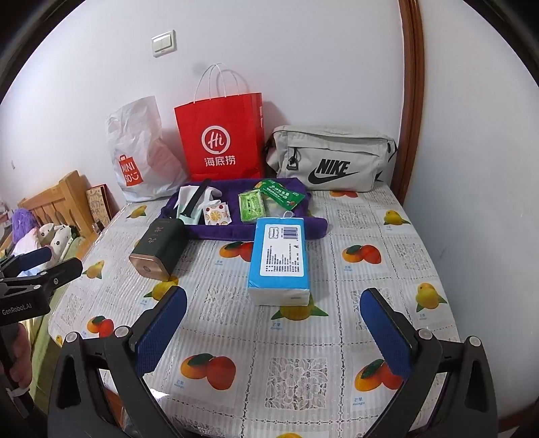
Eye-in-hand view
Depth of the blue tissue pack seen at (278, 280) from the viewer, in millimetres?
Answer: The camera is 288 mm from the blue tissue pack seen at (278, 280).
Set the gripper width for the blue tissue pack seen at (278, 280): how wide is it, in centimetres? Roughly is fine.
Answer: 9 cm wide.
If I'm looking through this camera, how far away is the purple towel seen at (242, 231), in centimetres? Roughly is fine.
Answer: I'd estimate 42 cm.
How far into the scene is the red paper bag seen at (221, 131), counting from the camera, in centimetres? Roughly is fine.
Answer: It's 50 cm away.
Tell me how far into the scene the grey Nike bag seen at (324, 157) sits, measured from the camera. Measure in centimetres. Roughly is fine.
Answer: About 52 cm from the camera.
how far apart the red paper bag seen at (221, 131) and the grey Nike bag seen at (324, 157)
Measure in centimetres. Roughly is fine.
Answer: Straight line: 29 cm.
